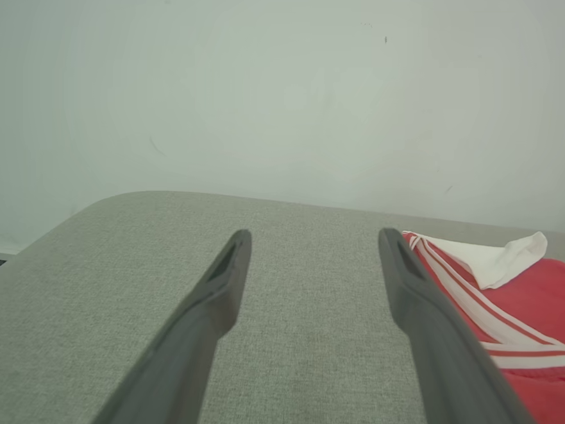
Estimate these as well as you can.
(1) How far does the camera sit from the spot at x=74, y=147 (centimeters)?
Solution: 63.8 cm
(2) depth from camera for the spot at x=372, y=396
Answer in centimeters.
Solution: 19.4 cm
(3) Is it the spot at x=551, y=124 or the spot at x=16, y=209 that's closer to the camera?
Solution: The spot at x=551, y=124
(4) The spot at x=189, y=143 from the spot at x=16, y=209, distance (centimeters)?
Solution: 43.0 cm
